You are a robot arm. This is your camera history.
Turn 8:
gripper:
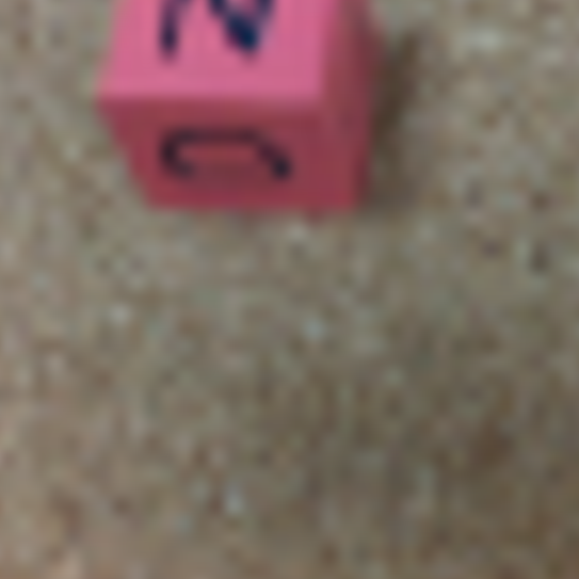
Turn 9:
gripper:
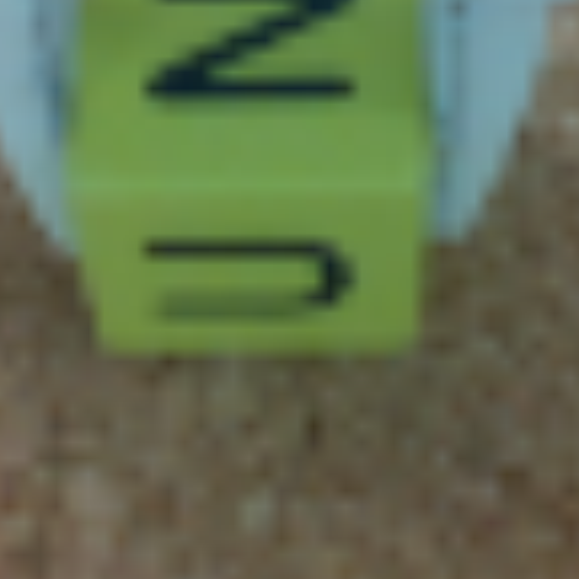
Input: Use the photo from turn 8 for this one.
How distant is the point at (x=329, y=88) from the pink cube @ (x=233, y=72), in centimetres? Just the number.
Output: 1.4
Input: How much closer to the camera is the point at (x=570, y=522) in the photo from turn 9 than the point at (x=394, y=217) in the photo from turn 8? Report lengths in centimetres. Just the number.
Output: 9.1
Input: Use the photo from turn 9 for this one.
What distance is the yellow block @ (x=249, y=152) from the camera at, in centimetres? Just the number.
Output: 16.6
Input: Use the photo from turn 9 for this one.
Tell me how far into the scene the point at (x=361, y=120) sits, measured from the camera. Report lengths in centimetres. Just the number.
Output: 16.7
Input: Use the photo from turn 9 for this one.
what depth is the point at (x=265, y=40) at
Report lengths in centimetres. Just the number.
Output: 17.2
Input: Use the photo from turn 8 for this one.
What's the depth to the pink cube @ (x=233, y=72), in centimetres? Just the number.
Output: 24.4
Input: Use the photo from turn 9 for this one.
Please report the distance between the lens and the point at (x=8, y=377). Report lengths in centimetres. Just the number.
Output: 19.0
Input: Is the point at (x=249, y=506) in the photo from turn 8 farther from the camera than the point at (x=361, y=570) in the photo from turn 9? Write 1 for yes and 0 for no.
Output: 1
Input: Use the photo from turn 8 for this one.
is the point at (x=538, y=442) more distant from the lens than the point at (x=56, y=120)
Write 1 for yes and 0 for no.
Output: 0
